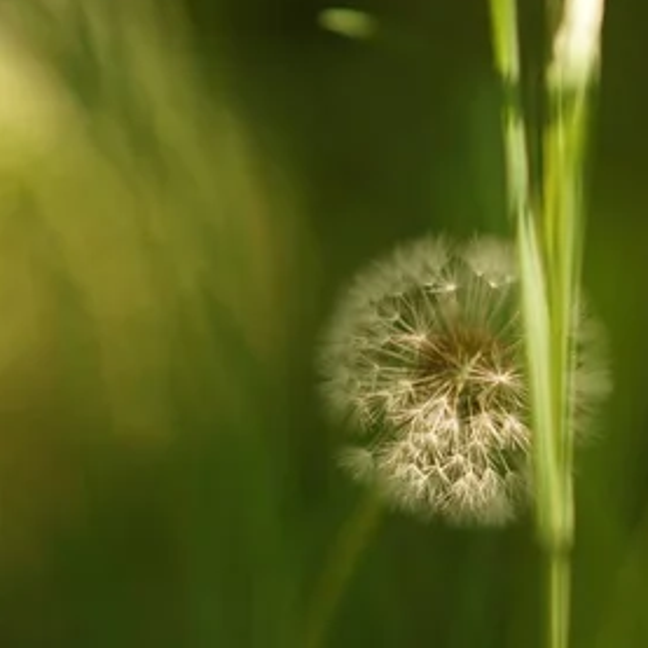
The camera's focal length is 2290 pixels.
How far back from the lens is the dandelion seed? The image puts the dandelion seed at a depth of 33.1 cm.
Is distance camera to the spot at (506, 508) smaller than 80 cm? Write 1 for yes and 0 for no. 1
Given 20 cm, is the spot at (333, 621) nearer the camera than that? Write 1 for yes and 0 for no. 0
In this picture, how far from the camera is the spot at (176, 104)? Relative to the camera, the spot at (176, 104) sits at a depth of 34.4 cm.
